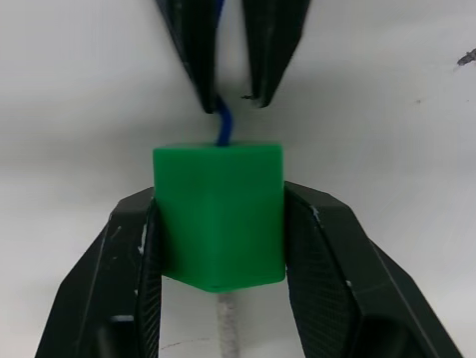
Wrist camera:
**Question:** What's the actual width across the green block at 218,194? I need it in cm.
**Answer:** 2.6cm

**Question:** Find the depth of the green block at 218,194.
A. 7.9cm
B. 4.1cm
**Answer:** A. 7.9cm

